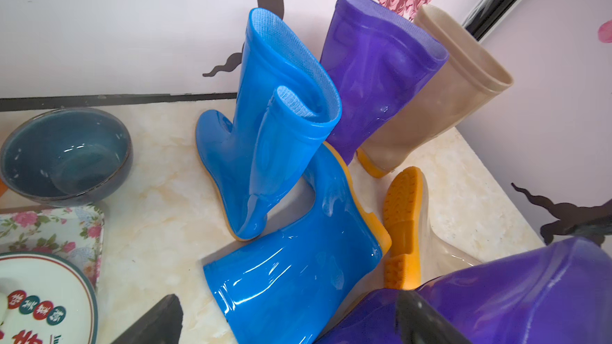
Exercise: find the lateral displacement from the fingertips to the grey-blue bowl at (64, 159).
32.6 centimetres to the left
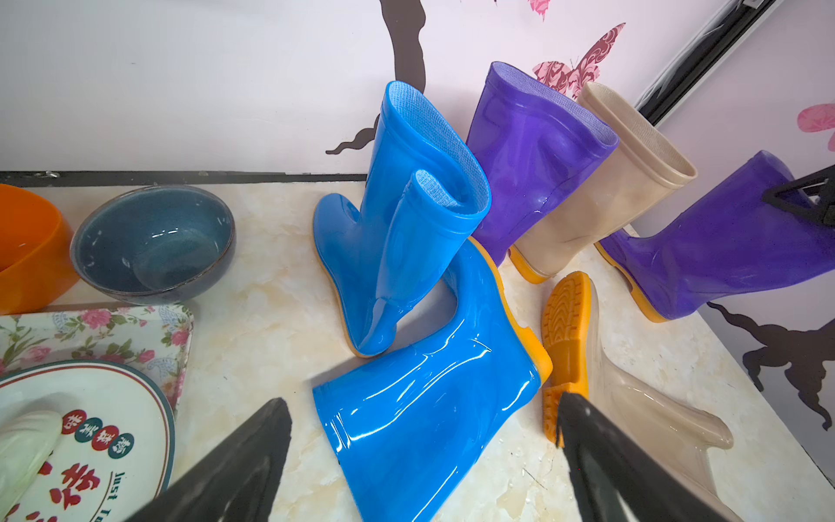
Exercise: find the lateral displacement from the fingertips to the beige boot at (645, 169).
24.6 centimetres to the right
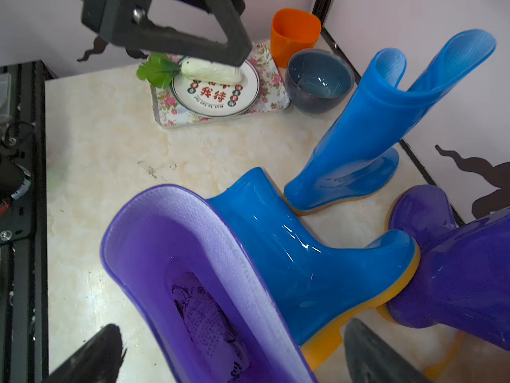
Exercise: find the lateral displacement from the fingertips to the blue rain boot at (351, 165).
13.5 centimetres to the right
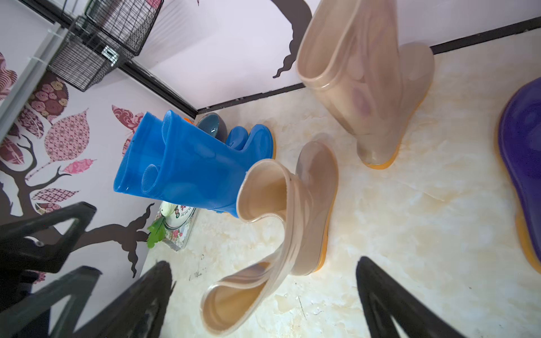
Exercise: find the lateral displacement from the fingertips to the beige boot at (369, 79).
11.3 centimetres to the right
